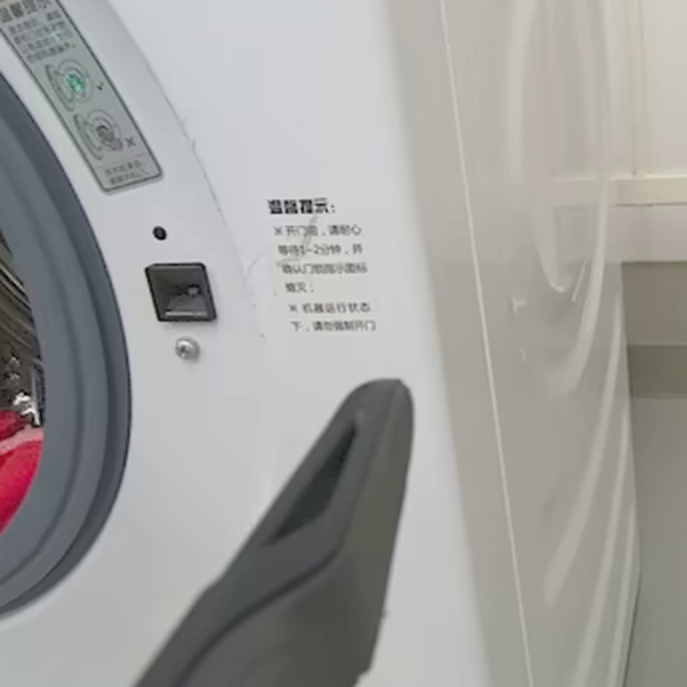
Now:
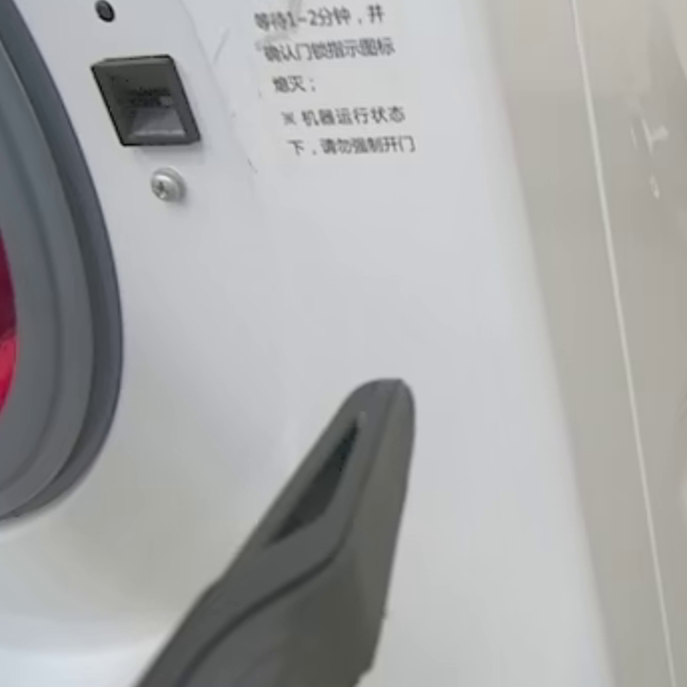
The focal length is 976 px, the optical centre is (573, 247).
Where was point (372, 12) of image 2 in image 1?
[355, 248]
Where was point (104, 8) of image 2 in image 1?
[160, 231]
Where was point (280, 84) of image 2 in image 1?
[290, 287]
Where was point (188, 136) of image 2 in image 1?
[209, 315]
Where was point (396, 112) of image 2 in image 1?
[364, 306]
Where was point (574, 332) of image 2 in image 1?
[466, 450]
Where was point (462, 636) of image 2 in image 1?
[375, 684]
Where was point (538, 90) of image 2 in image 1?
[449, 294]
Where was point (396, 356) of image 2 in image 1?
hidden
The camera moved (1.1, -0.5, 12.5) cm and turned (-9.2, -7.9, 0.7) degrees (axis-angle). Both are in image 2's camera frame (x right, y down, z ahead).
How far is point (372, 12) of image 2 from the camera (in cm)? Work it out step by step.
Same point in image 1: (355, 248)
Lens distortion: small
With the camera's turn undone = (355, 248) rotated by (9.2, 7.9, -0.7) degrees = (490, 93)
Disparity in x = 490 - 372 = 118 px
Pixels from centre = 490 - 573 = -83 px
Depth = (focal length * move right - pixels from centre * move ahead) / disparity = (976 * 1.1 - (-83) * 12.5) / 118 = (1073.6 - (-1037.5)) / 118 = 2111.1 / 118 = 17.9 cm
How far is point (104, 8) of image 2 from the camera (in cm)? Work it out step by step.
Same point in image 1: (160, 231)
Lens distortion: small
With the camera's turn undone = (160, 231) rotated by (9.2, 7.9, -0.7) degrees = (305, 81)
Disparity in x = 305 - 104 = 201 px
Pixels from centre = 305 - 573 = -268 px
Depth = (focal length * move right - pixels from centre * move ahead) / disparity = (976 * 1.1 - (-268) * 12.5) / 201 = (1073.6 - (-3350)) / 201 = 4423.6 / 201 = 22.0 cm
